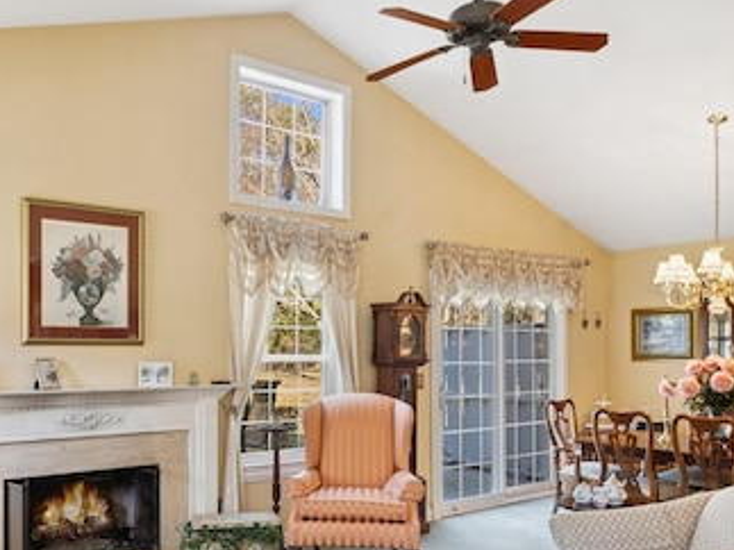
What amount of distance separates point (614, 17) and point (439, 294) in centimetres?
229

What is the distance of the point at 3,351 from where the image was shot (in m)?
3.48

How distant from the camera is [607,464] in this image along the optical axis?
4869 millimetres

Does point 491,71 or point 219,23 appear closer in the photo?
point 491,71

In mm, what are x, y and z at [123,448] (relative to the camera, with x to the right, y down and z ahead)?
(-1476, 1053, 3751)

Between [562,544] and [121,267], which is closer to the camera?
[562,544]

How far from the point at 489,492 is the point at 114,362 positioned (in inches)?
145

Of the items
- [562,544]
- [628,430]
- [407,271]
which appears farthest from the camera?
[407,271]

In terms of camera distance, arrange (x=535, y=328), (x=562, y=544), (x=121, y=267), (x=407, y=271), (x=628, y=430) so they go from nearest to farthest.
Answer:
(x=562, y=544)
(x=121, y=267)
(x=628, y=430)
(x=407, y=271)
(x=535, y=328)

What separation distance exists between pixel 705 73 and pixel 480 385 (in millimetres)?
2886

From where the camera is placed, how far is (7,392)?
3.29 metres

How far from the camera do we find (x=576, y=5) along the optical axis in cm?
439

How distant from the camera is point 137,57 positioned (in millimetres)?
4222

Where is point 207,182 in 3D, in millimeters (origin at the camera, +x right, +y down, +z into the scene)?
(-1094, -608, 4464)

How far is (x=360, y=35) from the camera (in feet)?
16.7

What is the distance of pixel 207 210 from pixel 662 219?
423 cm

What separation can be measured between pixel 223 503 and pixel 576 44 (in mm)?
3275

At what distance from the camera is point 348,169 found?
17.3 ft

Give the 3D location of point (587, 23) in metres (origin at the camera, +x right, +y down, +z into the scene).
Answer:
(1.32, -1.52, 4.52)

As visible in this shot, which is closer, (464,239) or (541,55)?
(541,55)

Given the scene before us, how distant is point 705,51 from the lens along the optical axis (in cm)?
450

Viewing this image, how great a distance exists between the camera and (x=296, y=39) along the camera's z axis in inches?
201

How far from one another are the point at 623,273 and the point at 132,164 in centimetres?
515
